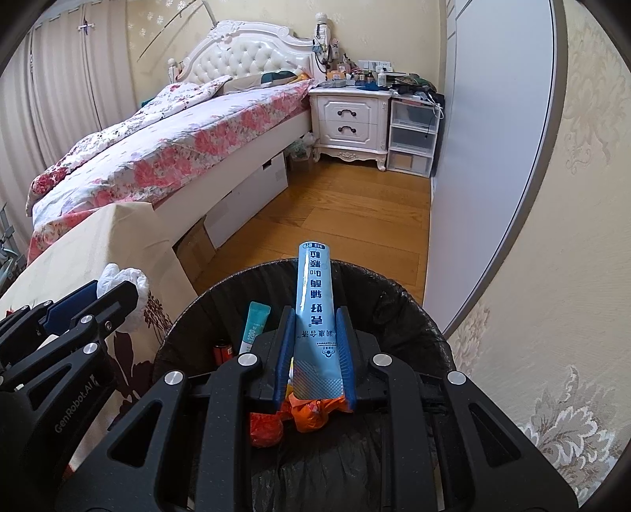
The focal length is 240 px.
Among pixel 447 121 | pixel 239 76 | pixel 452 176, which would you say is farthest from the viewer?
pixel 239 76

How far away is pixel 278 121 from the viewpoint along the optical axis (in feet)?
3.882

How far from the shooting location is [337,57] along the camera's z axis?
1.408 metres

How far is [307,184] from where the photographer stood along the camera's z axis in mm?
1485

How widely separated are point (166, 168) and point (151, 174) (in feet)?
0.212

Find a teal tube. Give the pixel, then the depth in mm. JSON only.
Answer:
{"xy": [254, 325], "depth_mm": 259}

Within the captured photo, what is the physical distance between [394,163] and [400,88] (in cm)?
53.4

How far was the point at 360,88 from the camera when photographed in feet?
4.269

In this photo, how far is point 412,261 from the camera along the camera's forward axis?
3.256 ft

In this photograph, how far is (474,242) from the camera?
39.9 centimetres

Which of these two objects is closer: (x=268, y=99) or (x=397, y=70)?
(x=268, y=99)

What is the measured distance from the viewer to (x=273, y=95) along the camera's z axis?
1.102m

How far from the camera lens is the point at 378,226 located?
1.171 meters

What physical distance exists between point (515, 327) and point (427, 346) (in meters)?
0.110

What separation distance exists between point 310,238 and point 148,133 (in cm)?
92.6

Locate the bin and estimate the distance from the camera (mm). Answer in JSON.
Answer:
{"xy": [398, 291], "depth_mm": 214}

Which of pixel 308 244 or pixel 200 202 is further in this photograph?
pixel 200 202

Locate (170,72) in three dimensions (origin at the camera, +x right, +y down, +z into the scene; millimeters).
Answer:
(-1672, -2076, 1801)

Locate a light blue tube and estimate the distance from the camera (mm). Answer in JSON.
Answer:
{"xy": [315, 311], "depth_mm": 118}

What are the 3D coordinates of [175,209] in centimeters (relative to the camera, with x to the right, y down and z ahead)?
(-50.3, -15.9, 75.5)
